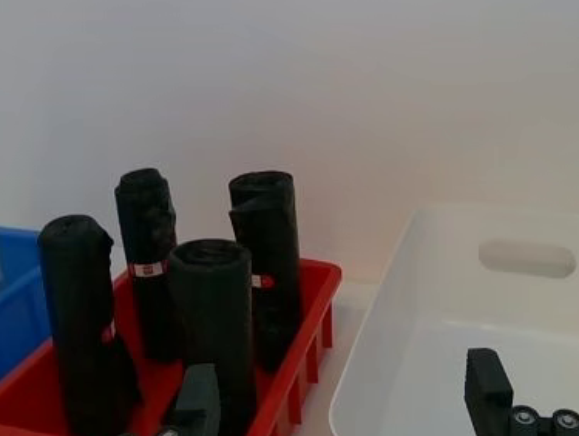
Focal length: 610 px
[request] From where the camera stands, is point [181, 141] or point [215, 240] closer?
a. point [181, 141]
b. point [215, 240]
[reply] b. point [215, 240]
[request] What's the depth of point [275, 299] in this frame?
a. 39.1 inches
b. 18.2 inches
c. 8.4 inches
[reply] b. 18.2 inches
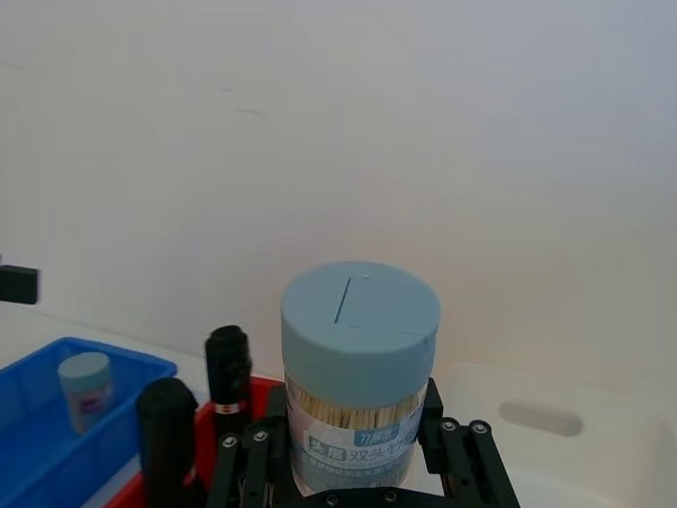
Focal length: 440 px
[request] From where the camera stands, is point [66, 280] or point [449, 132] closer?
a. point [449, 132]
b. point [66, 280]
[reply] a. point [449, 132]
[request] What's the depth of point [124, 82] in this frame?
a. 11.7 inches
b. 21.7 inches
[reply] b. 21.7 inches
